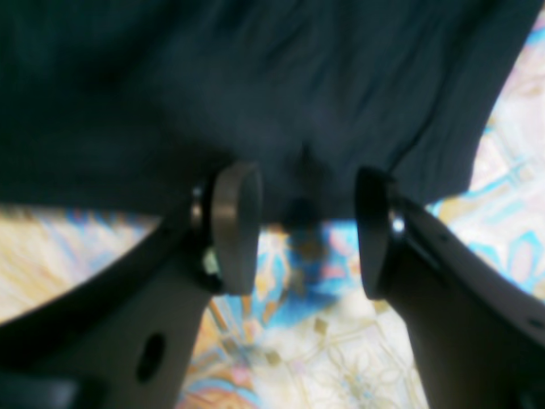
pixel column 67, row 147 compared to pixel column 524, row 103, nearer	Pixel column 524, row 103.
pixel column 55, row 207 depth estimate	20.1 centimeters.
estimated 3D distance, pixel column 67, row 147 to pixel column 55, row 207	3.7 centimeters.
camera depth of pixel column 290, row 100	16.2 centimeters.
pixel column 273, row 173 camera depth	16.7 centimeters.
